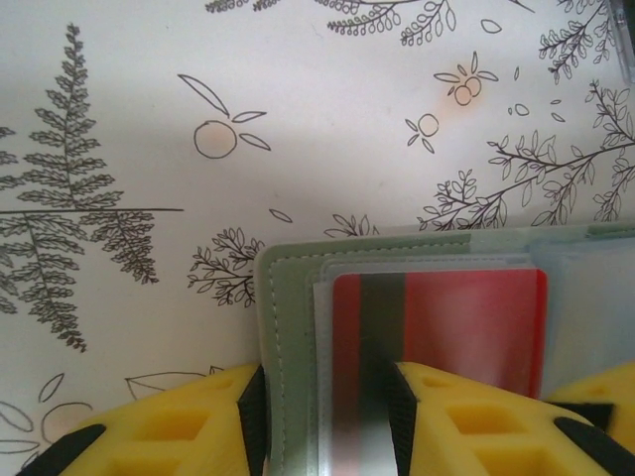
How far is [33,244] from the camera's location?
72mm

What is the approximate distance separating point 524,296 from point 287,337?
0.229ft

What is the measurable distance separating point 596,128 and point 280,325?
11.2 centimetres

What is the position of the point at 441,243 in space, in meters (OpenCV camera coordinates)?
(0.031, 0.001, 0.101)

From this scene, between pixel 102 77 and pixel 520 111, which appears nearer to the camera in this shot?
pixel 102 77

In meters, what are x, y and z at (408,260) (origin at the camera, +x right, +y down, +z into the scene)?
(0.022, 0.005, 0.098)

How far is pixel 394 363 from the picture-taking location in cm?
9.0

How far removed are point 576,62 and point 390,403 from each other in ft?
0.35

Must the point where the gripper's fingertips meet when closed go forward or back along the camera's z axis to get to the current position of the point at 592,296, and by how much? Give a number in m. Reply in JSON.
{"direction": "forward", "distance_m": 0.032}

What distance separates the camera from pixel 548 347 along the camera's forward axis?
0.12 m

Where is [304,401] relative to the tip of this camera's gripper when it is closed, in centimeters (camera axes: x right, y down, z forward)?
(-0.6, 0.5, 0.1)

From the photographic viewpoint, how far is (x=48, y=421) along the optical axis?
79mm

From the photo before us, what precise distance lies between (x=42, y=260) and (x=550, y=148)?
0.427 ft

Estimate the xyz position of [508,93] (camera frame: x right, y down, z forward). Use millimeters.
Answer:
(51, -39, 104)

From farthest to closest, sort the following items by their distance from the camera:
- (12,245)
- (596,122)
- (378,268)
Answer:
(596,122)
(378,268)
(12,245)

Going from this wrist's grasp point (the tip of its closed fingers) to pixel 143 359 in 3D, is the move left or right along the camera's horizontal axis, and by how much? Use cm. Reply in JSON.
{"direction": "left", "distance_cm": 4.0}

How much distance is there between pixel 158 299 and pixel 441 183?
0.07 meters

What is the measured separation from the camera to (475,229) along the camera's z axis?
0.11 meters

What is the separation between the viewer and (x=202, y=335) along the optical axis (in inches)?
3.41

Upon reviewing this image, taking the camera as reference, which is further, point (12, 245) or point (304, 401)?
point (304, 401)

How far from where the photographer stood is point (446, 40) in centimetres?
9.5

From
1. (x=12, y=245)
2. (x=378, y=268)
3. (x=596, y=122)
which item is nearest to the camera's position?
(x=12, y=245)

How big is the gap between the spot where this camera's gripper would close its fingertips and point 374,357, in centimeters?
1.3

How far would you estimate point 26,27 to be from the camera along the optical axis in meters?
0.07

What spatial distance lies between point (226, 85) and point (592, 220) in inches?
4.71

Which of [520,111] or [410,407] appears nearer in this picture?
[410,407]

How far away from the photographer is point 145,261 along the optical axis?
8.0cm
